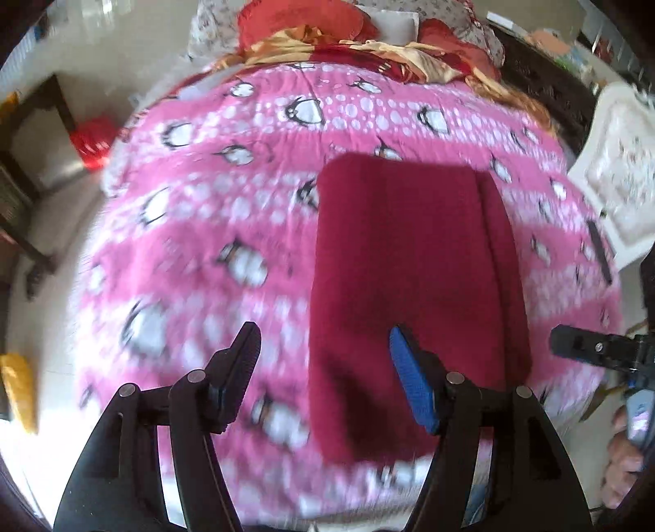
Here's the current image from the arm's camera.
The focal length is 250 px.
Question: What depth does the camera see the spot at 509,361 at? No need to be exact.
Answer: About 16 centimeters

Question: Determine whether the pink penguin-print blanket located at 229,213 is positioned farther from the camera than the spot at 394,399. True or false?
Answer: True

Question: Is the spot at 410,177 further away from the camera than the spot at 473,400? True or false?
Answer: True

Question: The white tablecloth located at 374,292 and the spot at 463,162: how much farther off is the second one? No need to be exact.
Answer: Not found

